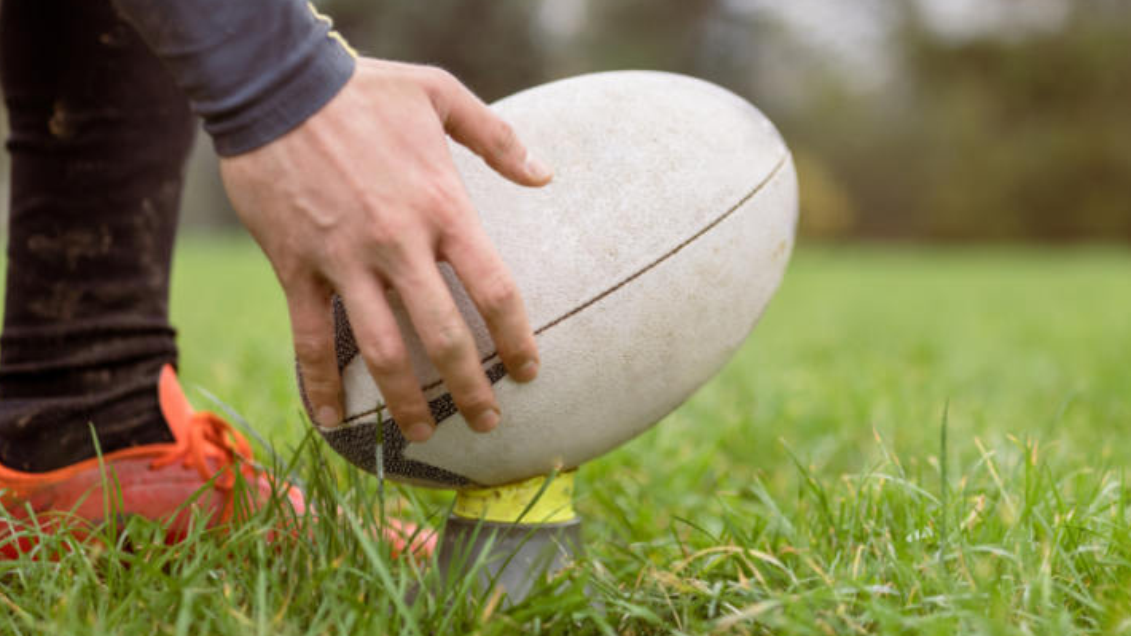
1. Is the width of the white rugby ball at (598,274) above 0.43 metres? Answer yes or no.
No.
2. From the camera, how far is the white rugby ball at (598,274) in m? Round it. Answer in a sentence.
That's 0.70 metres.
